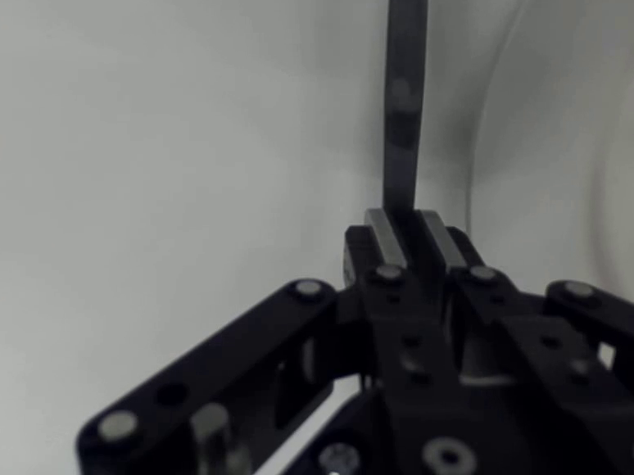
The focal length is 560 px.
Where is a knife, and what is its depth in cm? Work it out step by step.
Location: (406, 50)
Edges: (385, 65), (425, 66)
Apparent size = √((425 − 385)² + (66 − 65)²) = 40 px
Actual size ≈ 1.2 cm
Depth = focal length × actual size ÷ apparent size = 560 × 1.2 ÷ 40 = 16.8 cm
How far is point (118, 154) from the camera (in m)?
0.197
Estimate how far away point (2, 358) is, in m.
0.215
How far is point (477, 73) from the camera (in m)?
0.183
